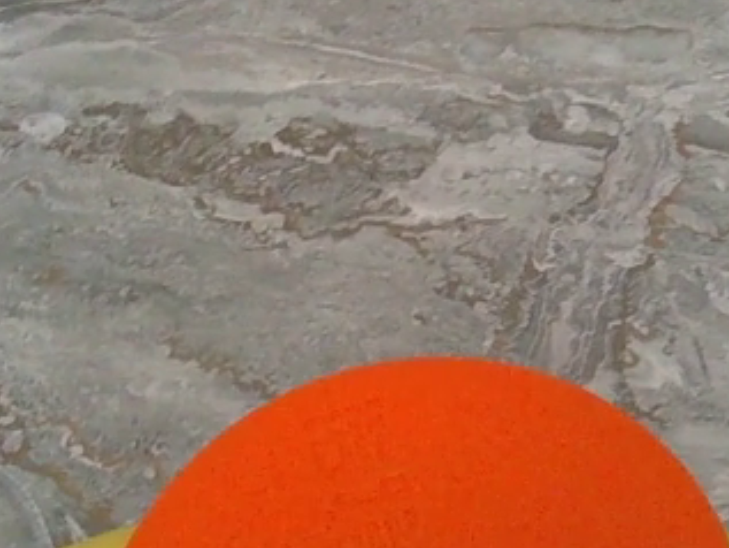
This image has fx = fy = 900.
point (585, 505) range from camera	74 millimetres.
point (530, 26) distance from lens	279 millimetres.
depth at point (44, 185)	275 millimetres.
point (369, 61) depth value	283 millimetres.
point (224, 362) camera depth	223 millimetres.
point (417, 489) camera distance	77 millimetres.
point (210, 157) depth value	269 millimetres.
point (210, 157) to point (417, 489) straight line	205 millimetres.
